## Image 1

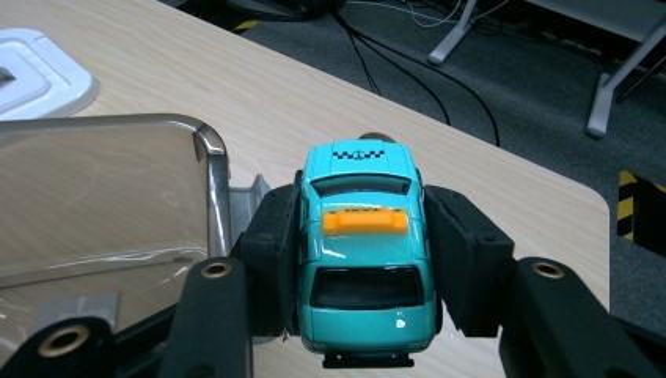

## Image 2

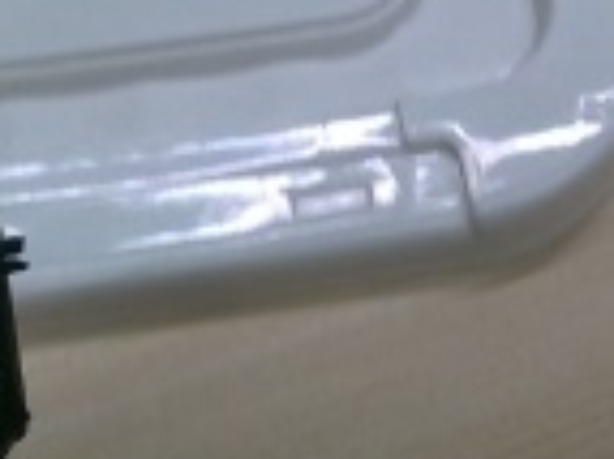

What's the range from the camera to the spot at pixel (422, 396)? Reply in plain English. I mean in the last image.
Estimated at 5.3 in.

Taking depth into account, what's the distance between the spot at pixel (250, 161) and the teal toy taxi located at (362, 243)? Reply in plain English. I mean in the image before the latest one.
I get 11.3 in.

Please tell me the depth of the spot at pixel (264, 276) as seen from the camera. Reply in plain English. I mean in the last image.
The depth is 5.4 in.

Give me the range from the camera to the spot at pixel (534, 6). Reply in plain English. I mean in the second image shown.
The depth is 6.1 in.

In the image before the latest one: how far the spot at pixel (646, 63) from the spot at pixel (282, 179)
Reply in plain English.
It's about 92.8 in.

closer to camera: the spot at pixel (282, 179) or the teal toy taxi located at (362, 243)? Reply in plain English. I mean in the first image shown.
The teal toy taxi located at (362, 243), it seems.

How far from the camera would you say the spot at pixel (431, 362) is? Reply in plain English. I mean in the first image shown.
Estimated at 10.0 in.

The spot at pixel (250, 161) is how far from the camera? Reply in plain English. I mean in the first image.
Depth: 13.6 in.

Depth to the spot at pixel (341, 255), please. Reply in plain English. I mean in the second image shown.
It's roughly 5.3 in from the lens.

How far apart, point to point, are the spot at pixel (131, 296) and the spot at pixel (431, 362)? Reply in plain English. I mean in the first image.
Close to 9.1 in.

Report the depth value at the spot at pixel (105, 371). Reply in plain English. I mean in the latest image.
Somewhere near 5.5 in.

